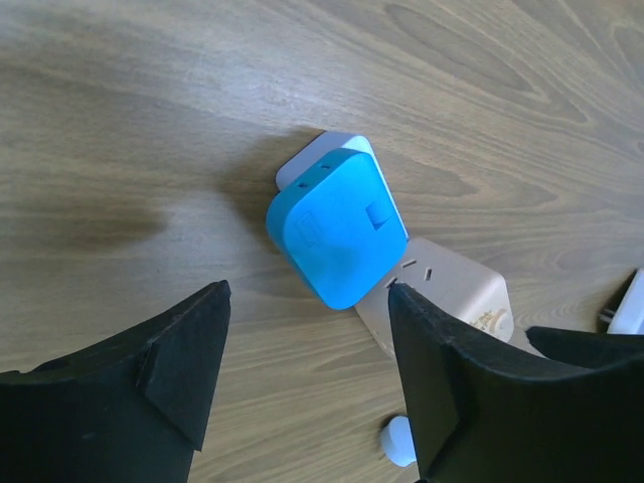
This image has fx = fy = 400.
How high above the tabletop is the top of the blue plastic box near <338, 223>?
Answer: About 4.7 centimeters
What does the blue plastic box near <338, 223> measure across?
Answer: About 5.3 centimeters
